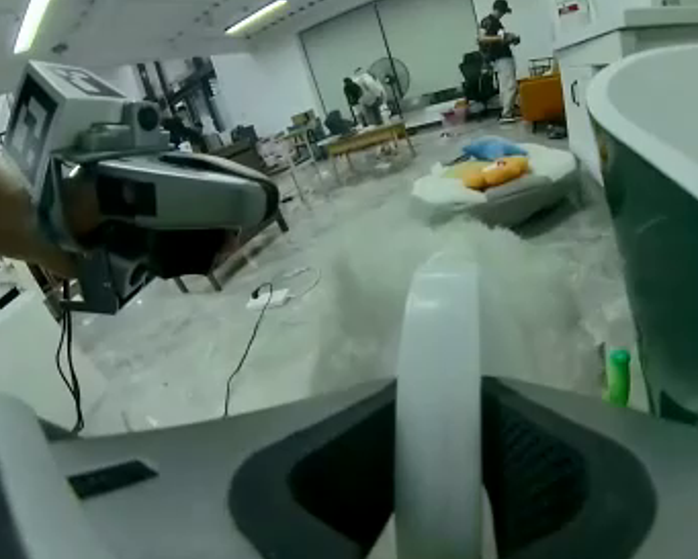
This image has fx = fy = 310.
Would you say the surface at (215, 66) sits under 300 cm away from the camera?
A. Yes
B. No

B

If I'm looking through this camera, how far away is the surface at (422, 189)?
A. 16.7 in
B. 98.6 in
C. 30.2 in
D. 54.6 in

D

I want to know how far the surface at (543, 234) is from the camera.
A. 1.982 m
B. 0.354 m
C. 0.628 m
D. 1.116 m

D

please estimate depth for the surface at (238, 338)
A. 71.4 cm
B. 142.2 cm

B

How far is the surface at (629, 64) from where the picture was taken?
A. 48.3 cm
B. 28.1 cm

B

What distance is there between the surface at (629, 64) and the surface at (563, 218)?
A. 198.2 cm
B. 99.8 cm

B

